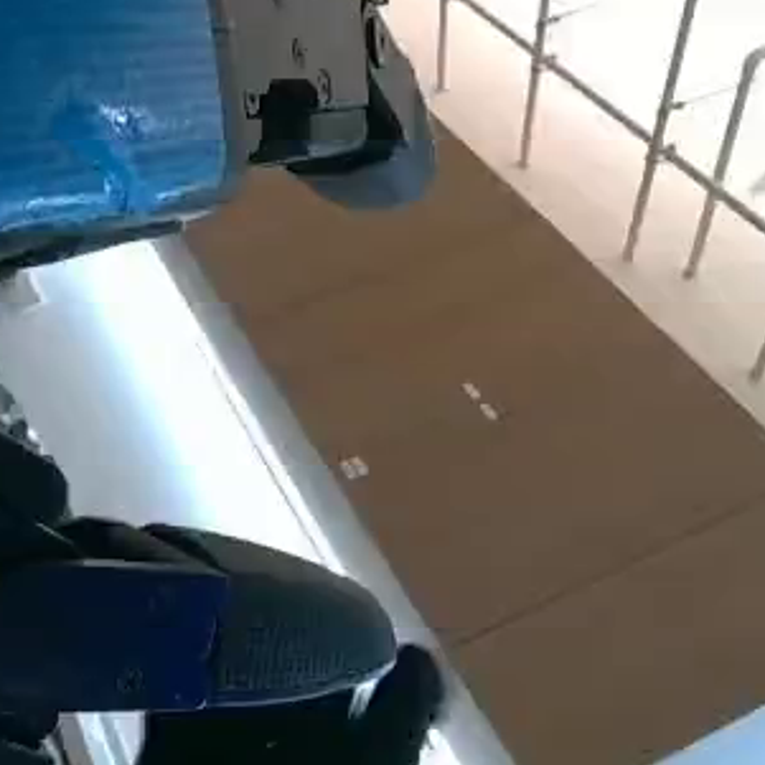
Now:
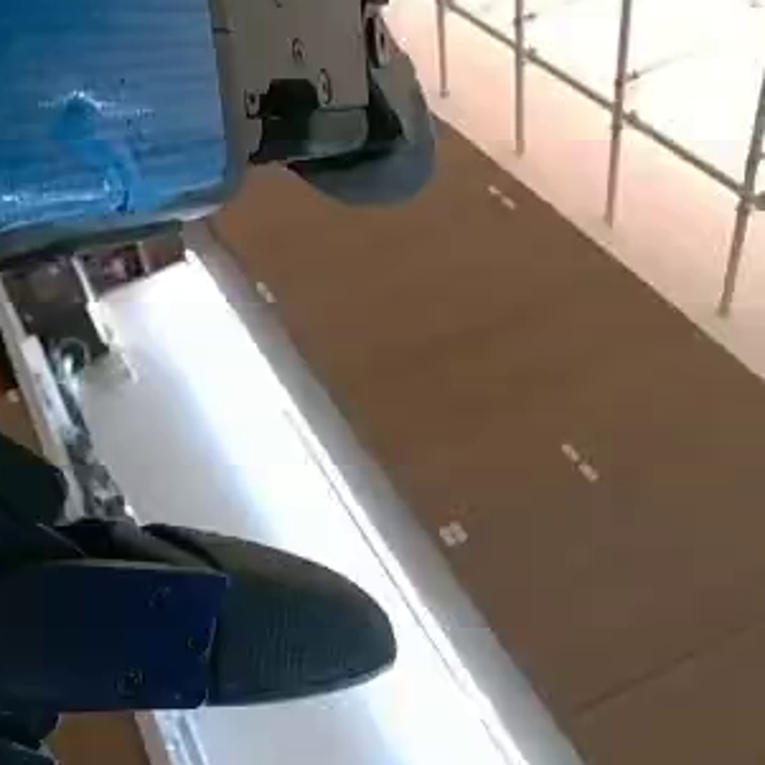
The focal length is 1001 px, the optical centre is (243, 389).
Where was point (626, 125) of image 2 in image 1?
[545, 69]
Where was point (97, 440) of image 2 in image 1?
[2, 364]
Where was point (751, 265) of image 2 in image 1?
[655, 215]
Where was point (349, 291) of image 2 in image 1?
[263, 221]
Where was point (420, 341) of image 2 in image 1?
[331, 276]
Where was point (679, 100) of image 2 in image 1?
[598, 46]
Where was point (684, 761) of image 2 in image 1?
[562, 689]
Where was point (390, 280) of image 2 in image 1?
[304, 213]
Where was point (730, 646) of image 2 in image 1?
[612, 582]
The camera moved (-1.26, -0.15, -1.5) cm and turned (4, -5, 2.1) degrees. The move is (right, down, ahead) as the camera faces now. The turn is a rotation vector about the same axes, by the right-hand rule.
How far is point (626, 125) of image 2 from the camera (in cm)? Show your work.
In image 1: (545, 69)
Lens distortion: small
Without the rotation = (545, 69) rotated by (-4, 5, -2.1) degrees = (625, 124)
Shift in x = 625 − 626 = -1 px, too small to triangulate
Depth by eye ≈ 304.0 cm
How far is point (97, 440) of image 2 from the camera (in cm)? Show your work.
In image 1: (2, 364)
Lens distortion: small
Without the rotation = (2, 364) rotated by (-4, 5, -2.1) degrees = (93, 441)
Shift in x = 93 − 97 = -4 px, too small to triangulate
Depth by eye ≈ 290.6 cm
